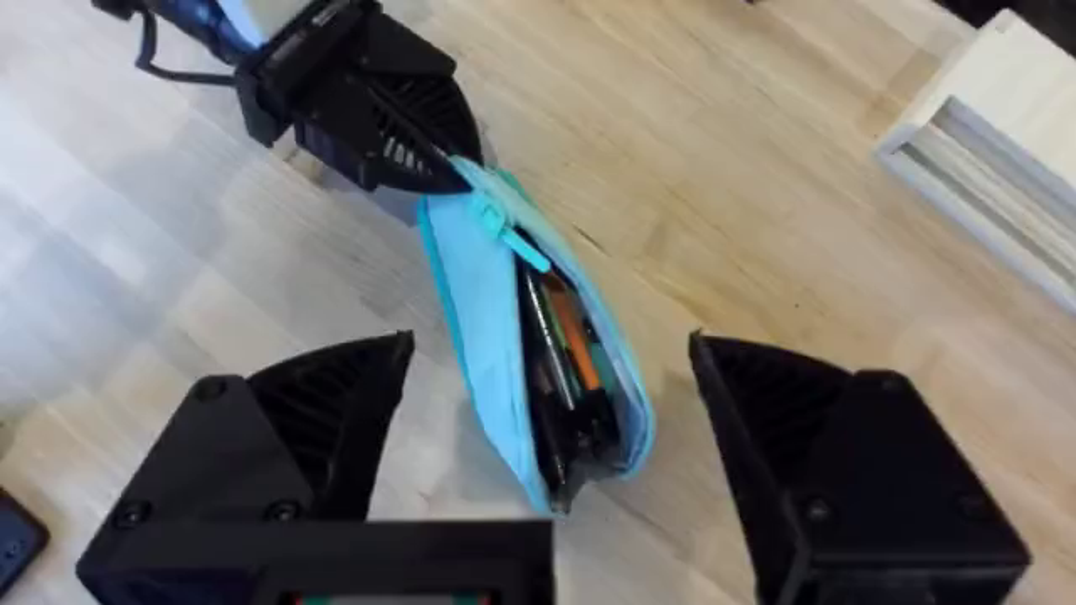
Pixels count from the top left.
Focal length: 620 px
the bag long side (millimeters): 201
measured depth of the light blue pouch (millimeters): 368
